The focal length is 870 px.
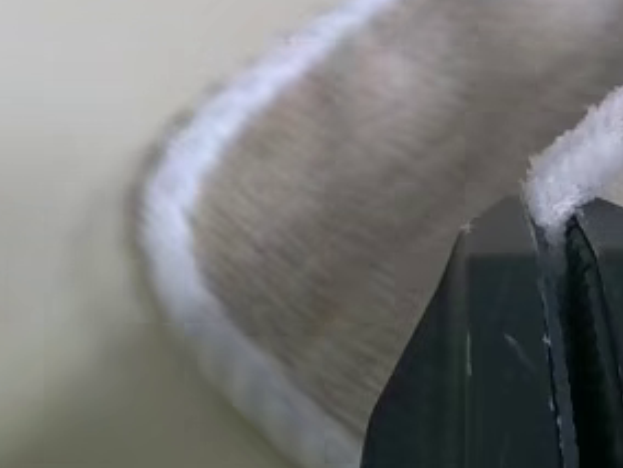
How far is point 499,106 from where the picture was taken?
168 millimetres

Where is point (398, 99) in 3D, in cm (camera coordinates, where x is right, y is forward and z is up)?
(1.8, 17.2, 2.7)

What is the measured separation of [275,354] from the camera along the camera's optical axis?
0.502ft

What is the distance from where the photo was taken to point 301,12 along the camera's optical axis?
0.19 meters

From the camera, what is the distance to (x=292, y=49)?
0.18m

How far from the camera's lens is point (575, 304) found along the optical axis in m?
0.07

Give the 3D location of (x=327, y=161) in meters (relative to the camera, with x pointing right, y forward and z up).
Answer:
(0.004, 0.169, 0.014)

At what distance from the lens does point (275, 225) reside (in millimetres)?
165

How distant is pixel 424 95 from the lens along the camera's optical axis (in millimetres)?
172

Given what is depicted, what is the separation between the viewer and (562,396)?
6.6cm

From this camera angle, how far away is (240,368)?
15.3 centimetres

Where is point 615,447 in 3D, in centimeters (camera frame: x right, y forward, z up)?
(2.2, 6.1, -1.5)
